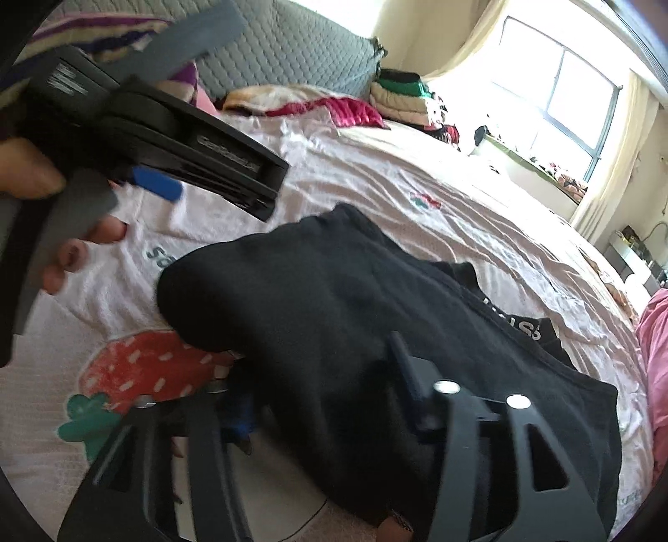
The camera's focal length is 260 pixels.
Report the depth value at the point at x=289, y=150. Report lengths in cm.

42.8

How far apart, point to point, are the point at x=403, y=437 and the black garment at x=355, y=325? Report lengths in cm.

6.8

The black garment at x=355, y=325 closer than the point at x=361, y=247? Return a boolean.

True

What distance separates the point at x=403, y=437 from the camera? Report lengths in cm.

9.2

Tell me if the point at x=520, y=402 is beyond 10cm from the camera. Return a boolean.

False

